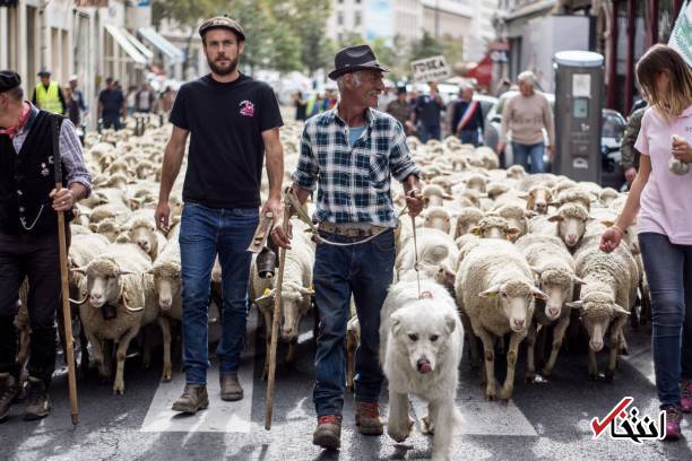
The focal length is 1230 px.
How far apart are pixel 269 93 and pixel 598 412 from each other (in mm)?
2629

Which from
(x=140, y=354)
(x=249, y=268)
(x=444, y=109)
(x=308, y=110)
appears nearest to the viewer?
(x=249, y=268)

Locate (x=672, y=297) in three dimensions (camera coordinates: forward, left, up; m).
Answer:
(6.16, -1.63, -0.34)

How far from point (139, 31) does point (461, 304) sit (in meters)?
49.8

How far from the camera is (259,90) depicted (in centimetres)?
689

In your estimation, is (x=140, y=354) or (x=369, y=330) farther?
(x=140, y=354)

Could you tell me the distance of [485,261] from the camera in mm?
8227

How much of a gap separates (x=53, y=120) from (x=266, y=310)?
2295mm

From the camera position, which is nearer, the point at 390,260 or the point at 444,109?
the point at 390,260

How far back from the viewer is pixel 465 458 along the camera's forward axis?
607cm

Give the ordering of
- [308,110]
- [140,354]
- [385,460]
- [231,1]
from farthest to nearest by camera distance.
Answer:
[231,1], [308,110], [140,354], [385,460]

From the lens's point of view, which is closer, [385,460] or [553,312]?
[385,460]

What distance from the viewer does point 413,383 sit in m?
5.88

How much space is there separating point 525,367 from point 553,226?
7.49ft

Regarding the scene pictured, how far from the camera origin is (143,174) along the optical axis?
52.7 ft

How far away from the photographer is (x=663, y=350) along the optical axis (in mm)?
6219

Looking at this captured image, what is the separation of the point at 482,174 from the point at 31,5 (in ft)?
62.0

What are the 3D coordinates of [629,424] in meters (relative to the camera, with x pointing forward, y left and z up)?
(6.52, -1.50, -1.03)

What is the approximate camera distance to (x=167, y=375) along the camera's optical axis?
7832 millimetres

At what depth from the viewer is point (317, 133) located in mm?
6125

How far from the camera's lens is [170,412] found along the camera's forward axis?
6863 mm

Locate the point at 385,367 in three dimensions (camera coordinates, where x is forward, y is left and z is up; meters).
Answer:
(6.09, -0.19, -0.68)

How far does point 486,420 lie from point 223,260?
1746 mm
